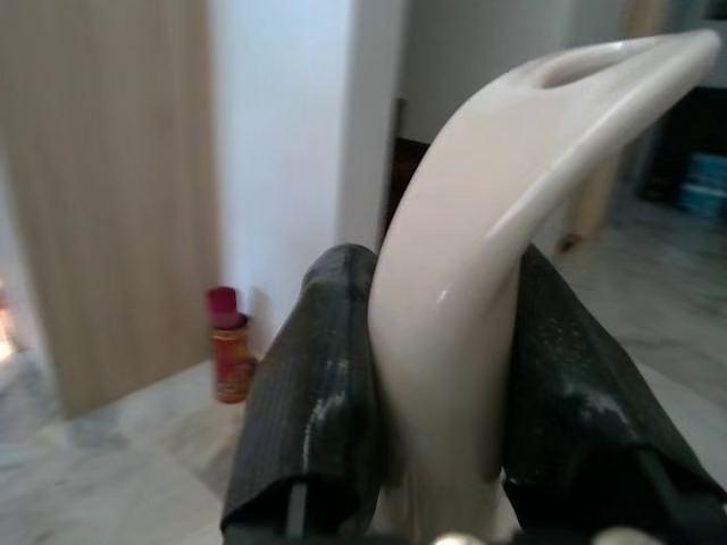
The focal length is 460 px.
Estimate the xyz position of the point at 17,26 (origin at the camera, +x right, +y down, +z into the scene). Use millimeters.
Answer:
(-594, -412, 788)

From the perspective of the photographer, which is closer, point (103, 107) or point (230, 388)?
point (103, 107)

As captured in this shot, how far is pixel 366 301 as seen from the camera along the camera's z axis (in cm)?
6.6

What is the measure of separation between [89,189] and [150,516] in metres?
0.652

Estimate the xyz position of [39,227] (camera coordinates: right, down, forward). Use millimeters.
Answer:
(-633, -76, 889)

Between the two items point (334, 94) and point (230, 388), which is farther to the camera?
point (230, 388)

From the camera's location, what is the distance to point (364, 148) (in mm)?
873

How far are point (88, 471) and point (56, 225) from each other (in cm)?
51.0

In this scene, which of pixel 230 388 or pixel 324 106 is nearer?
pixel 324 106

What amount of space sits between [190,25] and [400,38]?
1.468 feet

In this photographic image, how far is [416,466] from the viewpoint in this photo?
0.063 meters

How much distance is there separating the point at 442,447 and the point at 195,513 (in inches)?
38.89

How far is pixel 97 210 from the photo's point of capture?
3.118ft

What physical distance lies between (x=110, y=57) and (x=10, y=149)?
24.9cm

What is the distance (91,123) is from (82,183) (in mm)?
120

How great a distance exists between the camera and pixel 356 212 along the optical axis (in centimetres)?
91.6

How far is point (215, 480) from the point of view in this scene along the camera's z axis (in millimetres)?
948

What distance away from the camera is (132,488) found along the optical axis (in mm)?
913

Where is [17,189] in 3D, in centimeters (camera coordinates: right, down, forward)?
(-64.5, -14.5, 85.0)

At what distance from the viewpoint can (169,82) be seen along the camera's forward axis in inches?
37.75

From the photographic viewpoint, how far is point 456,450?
61mm
